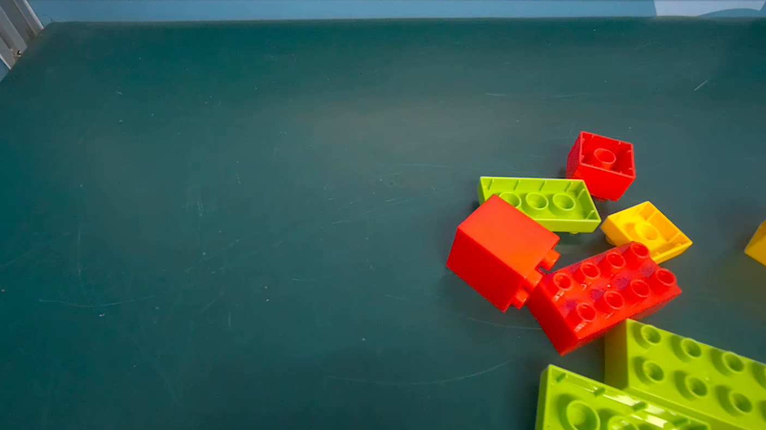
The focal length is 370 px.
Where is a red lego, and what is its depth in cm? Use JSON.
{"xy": [502, 245], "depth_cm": 17.4}
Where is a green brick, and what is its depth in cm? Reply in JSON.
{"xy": [732, 391], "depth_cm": 14.6}
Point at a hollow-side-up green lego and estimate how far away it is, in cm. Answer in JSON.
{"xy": [554, 202], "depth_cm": 21.4}
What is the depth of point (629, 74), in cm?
31.8
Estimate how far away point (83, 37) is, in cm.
32.5
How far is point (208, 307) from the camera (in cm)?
18.2
